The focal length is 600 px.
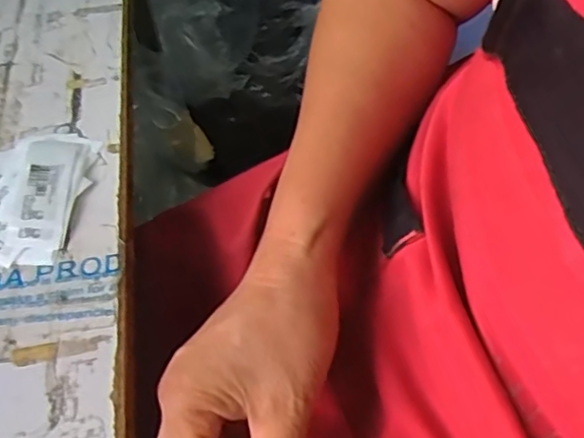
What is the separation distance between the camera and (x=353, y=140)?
313 mm

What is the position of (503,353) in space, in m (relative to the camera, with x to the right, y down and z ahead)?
(0.087, 0.056, 0.243)

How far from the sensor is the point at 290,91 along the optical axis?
93.2 cm

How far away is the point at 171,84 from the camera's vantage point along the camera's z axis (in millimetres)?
862

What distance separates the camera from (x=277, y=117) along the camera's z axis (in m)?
0.952

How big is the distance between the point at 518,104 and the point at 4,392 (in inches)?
11.09

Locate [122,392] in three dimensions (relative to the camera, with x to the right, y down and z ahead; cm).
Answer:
(-8.7, 8.9, 31.2)

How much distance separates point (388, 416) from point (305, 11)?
32.10 inches

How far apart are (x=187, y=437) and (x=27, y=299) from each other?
0.150 meters

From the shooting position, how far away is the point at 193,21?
0.928 meters

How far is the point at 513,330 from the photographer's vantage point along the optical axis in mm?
235

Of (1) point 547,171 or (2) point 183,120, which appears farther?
(2) point 183,120

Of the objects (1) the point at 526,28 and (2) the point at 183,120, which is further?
(2) the point at 183,120

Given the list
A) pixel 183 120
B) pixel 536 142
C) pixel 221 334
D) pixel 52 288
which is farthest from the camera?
pixel 183 120

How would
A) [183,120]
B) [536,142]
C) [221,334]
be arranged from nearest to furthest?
1. [536,142]
2. [221,334]
3. [183,120]

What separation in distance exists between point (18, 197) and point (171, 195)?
537 millimetres

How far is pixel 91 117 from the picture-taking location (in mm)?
430

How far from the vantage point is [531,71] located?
197 mm

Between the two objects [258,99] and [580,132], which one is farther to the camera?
[258,99]

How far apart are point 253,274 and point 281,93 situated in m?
0.697

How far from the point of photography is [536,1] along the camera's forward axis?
0.184 metres

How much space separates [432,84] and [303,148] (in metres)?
0.107

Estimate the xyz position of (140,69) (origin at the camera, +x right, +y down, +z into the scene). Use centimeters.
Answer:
(-20.7, -20.5, 82.9)
